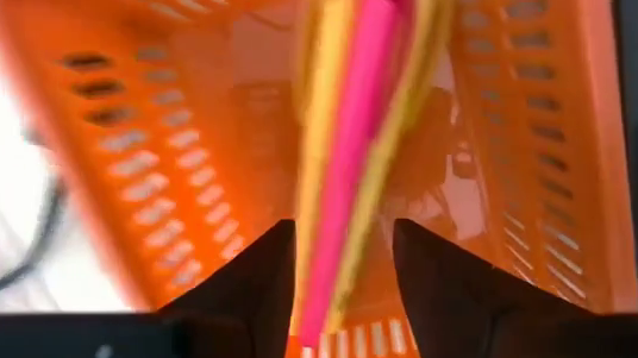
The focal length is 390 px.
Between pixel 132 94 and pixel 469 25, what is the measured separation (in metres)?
0.095

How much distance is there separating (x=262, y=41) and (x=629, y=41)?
10.5cm

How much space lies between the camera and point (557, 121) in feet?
0.277

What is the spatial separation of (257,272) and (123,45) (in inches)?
2.91

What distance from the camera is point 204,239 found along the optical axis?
11.9 cm

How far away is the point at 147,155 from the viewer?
0.103m

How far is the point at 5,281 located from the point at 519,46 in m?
0.214

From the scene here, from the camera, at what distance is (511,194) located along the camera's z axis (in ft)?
0.389

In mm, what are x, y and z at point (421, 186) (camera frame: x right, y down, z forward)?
(36, 2, 135)

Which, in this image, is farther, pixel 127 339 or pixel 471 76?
pixel 471 76

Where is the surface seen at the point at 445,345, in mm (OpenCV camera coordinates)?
(25, 32, 76)

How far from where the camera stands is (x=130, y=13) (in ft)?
0.341

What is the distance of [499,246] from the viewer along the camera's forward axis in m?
0.138

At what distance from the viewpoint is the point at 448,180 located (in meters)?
0.134

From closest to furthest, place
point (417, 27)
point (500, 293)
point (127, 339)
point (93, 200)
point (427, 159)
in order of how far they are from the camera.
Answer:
point (127, 339), point (500, 293), point (93, 200), point (417, 27), point (427, 159)

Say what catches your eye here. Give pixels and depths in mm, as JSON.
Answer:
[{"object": "pink marker", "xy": [352, 158], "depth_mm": 114}, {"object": "orange tray", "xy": [143, 133], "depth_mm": 103}]

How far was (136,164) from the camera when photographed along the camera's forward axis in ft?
0.323

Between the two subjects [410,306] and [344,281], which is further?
[344,281]
